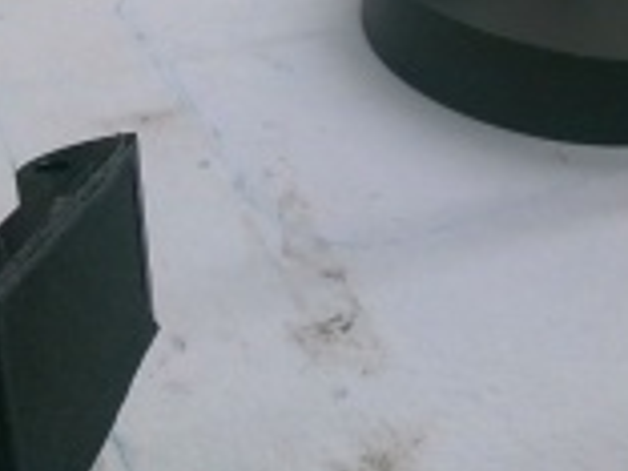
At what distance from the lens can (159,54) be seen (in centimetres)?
29.7

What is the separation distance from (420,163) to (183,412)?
0.346ft

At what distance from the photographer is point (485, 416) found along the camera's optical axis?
0.187 m

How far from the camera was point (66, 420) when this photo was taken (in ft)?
0.271

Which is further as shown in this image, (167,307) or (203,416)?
(167,307)

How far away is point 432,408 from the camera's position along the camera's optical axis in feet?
0.618

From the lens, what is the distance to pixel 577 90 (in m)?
0.249

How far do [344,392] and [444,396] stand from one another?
0.022 m

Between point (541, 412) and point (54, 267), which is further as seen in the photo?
point (541, 412)

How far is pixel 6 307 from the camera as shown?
0.071 meters

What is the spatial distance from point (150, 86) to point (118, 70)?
1.5cm

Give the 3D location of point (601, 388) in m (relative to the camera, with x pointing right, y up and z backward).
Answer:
(0.064, -0.034, -0.193)

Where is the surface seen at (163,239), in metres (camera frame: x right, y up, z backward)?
(-0.038, -0.001, -0.229)

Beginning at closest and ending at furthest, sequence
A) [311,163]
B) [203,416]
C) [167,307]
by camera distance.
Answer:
[203,416] < [167,307] < [311,163]

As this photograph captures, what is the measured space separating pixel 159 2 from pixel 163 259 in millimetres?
139

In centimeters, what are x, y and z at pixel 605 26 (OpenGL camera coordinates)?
(10.9, 7.8, -31.6)

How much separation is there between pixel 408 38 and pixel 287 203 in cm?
7.5

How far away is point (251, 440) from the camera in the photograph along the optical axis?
0.183 metres

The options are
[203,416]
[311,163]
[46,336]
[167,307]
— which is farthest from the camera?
[311,163]

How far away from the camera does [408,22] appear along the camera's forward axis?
0.893 feet

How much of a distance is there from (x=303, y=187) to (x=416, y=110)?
0.173ft

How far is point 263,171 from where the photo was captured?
25.0 cm

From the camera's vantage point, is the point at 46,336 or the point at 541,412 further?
the point at 541,412
